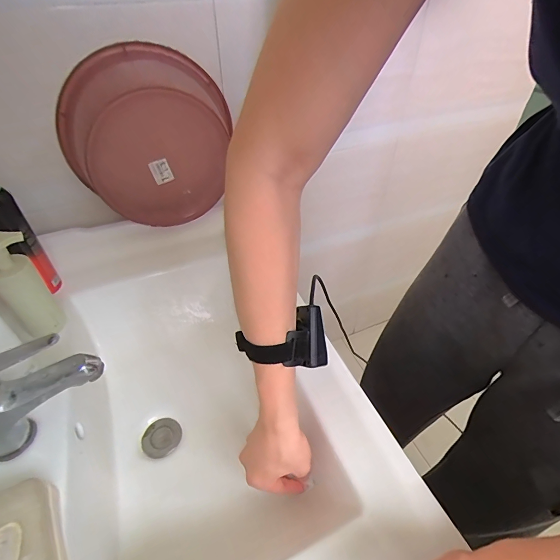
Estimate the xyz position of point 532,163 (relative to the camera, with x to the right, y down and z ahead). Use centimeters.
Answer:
(26.7, -12.4, 36.8)

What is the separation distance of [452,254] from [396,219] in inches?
26.51

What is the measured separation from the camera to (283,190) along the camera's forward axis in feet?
0.958

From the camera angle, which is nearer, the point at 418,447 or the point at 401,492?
the point at 401,492

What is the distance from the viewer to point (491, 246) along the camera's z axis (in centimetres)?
41.0

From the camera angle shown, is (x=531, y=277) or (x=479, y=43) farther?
(x=479, y=43)

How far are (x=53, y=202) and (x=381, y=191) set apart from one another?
0.818m

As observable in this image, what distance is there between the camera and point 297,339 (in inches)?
13.64

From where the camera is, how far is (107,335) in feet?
1.937

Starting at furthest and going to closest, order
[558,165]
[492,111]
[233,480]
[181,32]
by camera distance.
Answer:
1. [492,111]
2. [181,32]
3. [233,480]
4. [558,165]

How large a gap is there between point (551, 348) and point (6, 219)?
0.713m

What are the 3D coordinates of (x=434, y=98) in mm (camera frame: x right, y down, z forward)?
(386, -454, 868)

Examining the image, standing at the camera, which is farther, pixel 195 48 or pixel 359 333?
pixel 359 333

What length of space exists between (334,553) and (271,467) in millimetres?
95

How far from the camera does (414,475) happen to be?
0.366 metres

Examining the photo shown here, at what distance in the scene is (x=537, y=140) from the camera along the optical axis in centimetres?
36.9

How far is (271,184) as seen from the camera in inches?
11.04

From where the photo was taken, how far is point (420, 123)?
90.9 cm

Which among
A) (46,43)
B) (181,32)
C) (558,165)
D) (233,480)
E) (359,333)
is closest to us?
(558,165)

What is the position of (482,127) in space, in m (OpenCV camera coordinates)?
(0.587, -0.444, 1.009)

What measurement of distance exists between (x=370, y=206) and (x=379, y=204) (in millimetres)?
35

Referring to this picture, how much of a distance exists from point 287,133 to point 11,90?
0.646 m

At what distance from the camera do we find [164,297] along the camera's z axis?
25.12 inches
